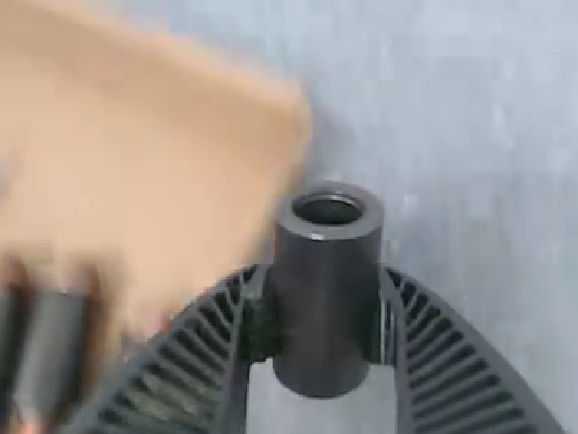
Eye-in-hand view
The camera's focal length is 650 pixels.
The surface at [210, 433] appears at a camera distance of 9.1 centimetres.
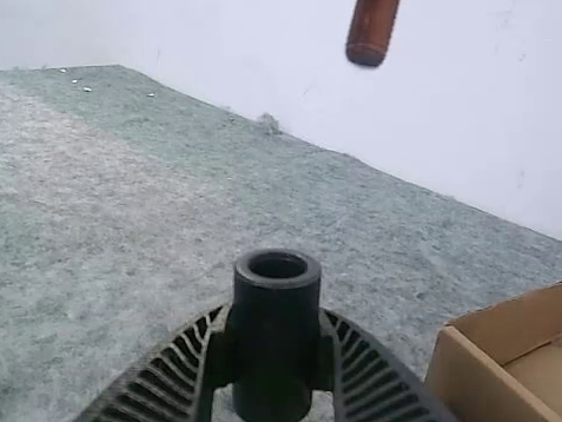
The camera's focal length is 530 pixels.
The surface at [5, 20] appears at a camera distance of 72.5 centimetres.
